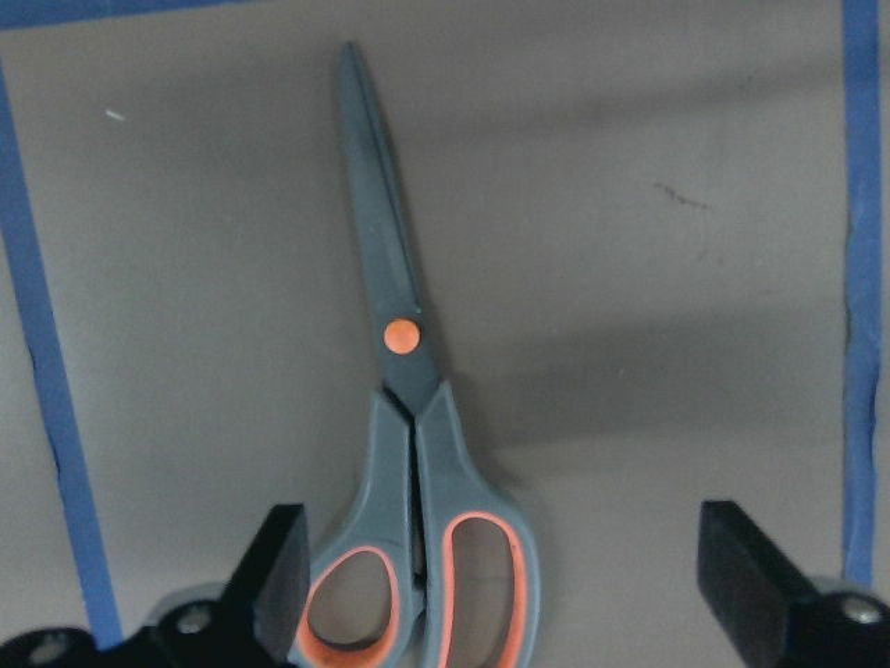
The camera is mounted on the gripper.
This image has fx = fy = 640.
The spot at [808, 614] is 0.10 m above the table.
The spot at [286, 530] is 0.07 m above the table.
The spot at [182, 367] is 0.00 m above the table.
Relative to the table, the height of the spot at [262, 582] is 0.09 m.
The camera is 0.19 m above the table.
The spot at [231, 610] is 0.10 m above the table.
